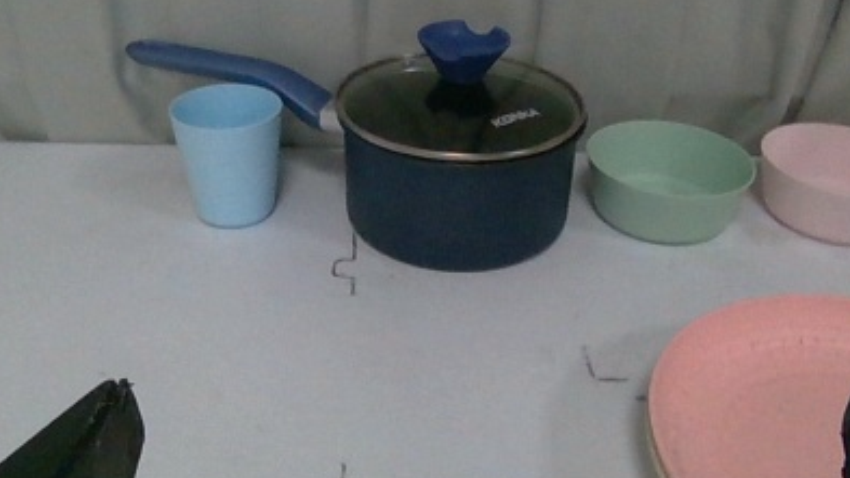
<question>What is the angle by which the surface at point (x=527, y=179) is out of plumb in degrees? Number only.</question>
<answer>6</answer>
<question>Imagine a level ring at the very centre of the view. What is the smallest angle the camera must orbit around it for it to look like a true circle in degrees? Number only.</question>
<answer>57</answer>
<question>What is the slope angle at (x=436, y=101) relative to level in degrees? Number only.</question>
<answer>5</answer>
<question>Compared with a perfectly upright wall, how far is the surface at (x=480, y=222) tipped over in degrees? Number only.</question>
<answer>6</answer>
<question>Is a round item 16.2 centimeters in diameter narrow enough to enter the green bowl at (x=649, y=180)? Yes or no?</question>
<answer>no</answer>
